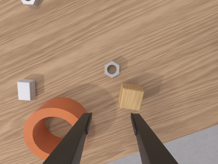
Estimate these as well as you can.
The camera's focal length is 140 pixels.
The roll of tape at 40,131: still ahead of the fingertips after they advance 33cm in the direction they face? True or false?
false
Distance the end effector must still advance to come level with the nut at 113,73 (centimetres)?
15.8cm
How far in front of the tool tip does the block at 130,96 sit along the approach axis, ignoring sideways offset (centimetres)?
13.3cm
The roll of tape is on the left or the right of the end effector?
left
How far across, left or right, is the nut at 113,73 from the jaws (centimetres)?
right: 0.3cm
